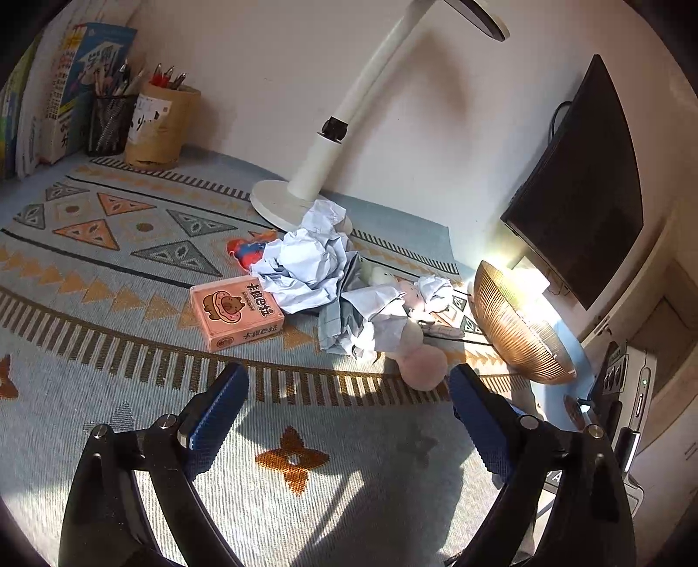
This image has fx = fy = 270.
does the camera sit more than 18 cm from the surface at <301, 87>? yes
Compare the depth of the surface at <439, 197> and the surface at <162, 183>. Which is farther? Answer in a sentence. It would be the surface at <439, 197>.
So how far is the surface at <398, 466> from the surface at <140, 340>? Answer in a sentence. My estimate is 19.4 cm.
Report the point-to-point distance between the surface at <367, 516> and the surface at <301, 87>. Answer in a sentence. They're about 51.2 cm apart.
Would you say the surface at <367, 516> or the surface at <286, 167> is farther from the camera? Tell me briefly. The surface at <286, 167>, by depth.
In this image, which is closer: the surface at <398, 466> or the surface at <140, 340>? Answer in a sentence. The surface at <140, 340> sits closer.
